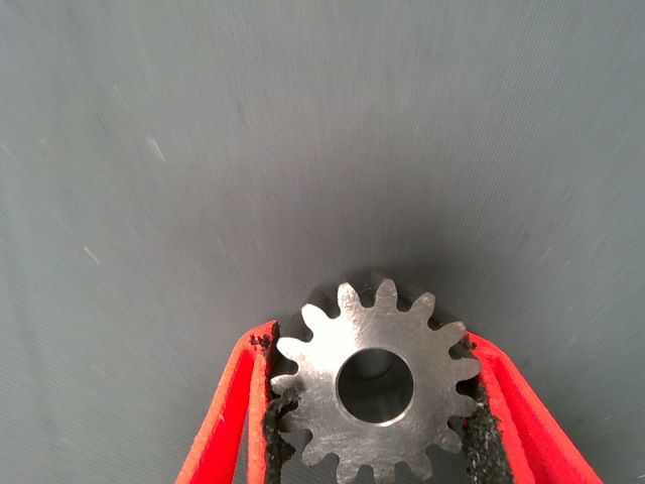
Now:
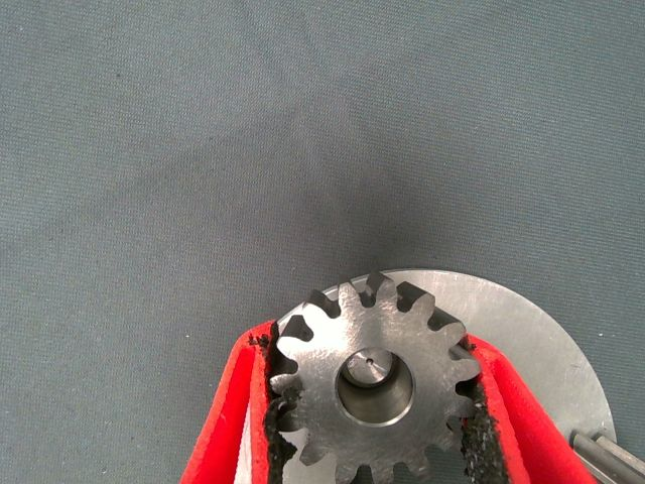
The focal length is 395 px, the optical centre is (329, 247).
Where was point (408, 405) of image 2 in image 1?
moved
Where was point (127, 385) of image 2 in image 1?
out of view
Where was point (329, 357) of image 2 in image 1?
moved
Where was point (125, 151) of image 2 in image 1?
out of view
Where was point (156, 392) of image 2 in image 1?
out of view
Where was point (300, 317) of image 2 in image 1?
on the gripper
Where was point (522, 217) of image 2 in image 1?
out of view
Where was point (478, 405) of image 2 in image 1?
on the gripper
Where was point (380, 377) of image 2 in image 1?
moved
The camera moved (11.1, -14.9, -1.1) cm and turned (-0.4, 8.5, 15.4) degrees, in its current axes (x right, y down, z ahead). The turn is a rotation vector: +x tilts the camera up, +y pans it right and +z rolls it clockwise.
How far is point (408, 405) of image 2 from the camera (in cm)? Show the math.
In image 1: it moved, so can't triangulate
Estimated depth ≈ 7.5 cm
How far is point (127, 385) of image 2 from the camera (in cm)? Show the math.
In image 1: out of view, so can't triangulate
Estimated depth ≈ 12.1 cm
